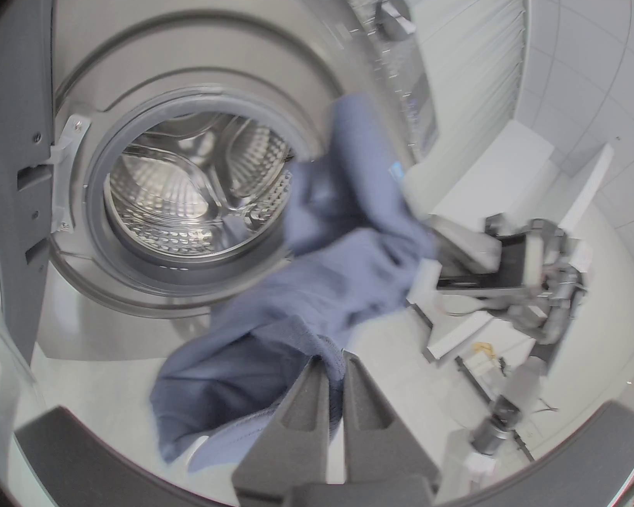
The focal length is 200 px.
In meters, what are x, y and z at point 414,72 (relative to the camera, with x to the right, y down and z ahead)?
(0.134, -0.261, 0.202)

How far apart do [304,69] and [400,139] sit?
0.681 ft

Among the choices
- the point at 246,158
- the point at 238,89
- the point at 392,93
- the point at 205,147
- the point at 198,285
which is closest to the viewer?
the point at 238,89

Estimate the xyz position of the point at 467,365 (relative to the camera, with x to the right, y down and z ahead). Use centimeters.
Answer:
(181.4, 140.0, 187.4)

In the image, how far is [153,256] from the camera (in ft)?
0.987

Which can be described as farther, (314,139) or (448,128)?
(448,128)

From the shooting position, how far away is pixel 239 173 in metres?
0.514

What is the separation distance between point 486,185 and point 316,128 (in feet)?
9.065

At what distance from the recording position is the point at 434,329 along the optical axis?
6.766ft

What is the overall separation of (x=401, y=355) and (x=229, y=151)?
1.664m

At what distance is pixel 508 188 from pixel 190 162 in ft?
9.887

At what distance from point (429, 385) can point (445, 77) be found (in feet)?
7.239

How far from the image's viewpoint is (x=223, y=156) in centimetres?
44.9

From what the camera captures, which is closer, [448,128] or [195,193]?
[195,193]

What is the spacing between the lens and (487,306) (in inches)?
6.14

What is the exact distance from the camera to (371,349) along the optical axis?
48.10 inches

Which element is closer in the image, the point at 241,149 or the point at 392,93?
the point at 392,93

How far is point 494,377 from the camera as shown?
1.607 metres

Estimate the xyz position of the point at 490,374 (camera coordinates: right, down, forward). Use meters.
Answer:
(2.033, 1.475, 1.653)

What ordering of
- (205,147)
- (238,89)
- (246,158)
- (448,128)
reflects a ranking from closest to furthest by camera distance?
(238,89) → (205,147) → (246,158) → (448,128)

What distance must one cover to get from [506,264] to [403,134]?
273mm

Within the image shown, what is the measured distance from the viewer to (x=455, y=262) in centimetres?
14.7

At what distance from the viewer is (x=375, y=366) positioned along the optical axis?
43.82 inches
